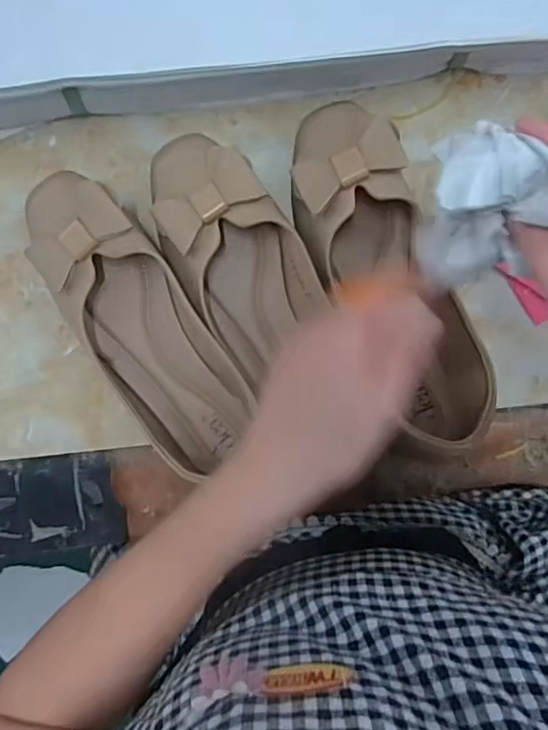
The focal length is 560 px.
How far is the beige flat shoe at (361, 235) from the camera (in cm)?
38.8
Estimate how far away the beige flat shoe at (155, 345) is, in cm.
40.2
